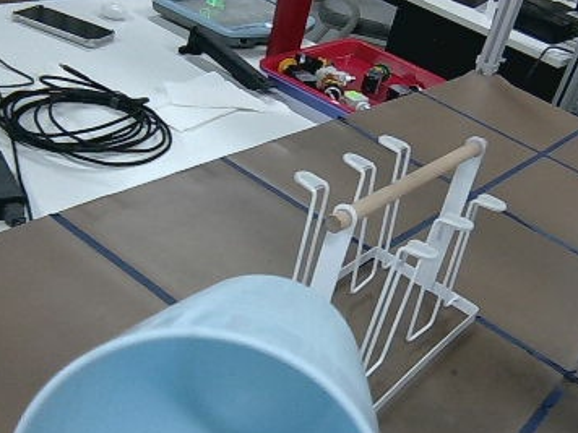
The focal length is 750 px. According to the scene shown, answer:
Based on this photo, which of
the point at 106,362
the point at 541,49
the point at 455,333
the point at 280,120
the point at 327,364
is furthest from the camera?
the point at 541,49

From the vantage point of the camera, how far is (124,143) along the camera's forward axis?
104.2 centimetres

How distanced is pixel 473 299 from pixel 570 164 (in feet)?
1.534

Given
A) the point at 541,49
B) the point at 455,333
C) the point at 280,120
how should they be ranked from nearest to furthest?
1. the point at 455,333
2. the point at 280,120
3. the point at 541,49

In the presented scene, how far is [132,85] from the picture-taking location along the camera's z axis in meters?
1.220

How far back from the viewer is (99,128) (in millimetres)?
1060

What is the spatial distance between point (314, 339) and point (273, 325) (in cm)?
1.0

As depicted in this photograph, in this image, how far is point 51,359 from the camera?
599mm

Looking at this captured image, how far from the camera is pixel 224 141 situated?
3.692ft

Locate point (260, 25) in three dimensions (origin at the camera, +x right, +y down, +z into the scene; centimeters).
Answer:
(-5.5, -37.9, 149.8)

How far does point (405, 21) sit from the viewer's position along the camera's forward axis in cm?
222.7

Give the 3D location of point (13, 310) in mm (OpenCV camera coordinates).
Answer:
(-226, 78, 635)

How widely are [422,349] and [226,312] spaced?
1.826ft

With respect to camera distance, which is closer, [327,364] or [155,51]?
[327,364]

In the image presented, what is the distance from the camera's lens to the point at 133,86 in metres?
1.216

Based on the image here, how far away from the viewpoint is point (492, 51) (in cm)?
135.4

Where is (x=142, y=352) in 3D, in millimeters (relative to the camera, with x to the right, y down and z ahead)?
(-39, 36, 202)

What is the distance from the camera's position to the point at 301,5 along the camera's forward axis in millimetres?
1366

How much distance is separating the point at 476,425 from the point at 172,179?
1.414ft

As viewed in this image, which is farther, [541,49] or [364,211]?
[541,49]

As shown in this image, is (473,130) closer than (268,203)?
No

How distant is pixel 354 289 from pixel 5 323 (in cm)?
32.2

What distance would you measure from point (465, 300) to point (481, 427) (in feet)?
0.546
